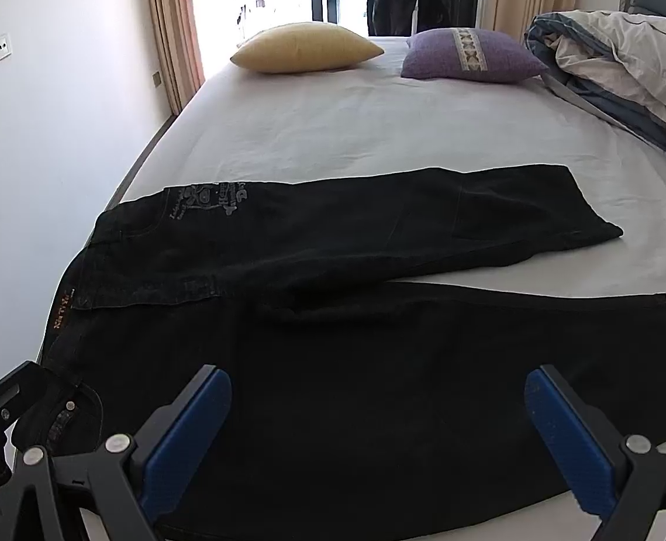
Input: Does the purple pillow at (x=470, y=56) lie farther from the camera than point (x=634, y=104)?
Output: yes
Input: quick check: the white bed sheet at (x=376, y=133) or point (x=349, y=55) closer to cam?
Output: The closer one is the white bed sheet at (x=376, y=133).
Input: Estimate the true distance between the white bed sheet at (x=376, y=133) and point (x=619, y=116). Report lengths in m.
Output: They're about 0.642 meters apart.
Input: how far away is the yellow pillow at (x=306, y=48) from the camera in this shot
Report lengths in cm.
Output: It's 78.3 centimeters away.
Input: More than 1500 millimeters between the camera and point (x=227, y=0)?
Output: yes
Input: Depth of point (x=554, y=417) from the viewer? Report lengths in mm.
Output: The depth is 82 millimeters.
